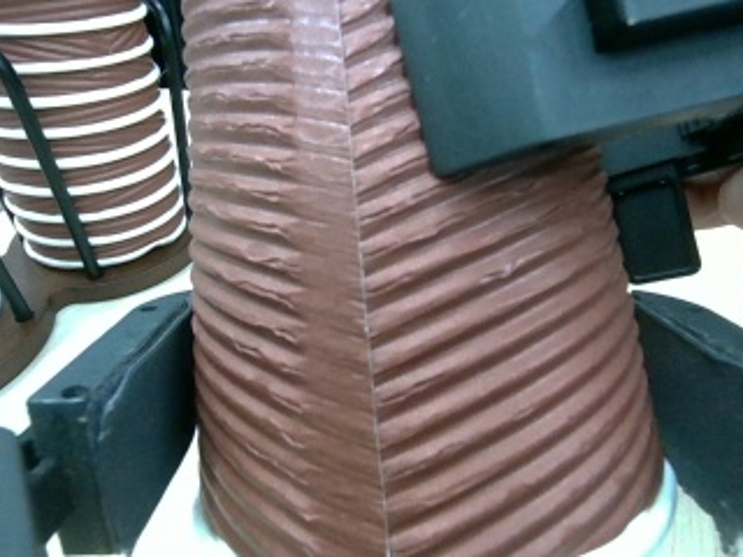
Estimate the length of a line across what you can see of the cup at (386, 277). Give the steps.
True size ≈ 6.2 cm
Endpoints: (197, 284), (624, 270)
Size in pixels = √((624 − 197)² + (284 − 270)²) = 427 px
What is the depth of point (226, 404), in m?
0.07
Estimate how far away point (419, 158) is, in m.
0.05
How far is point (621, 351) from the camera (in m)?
0.07
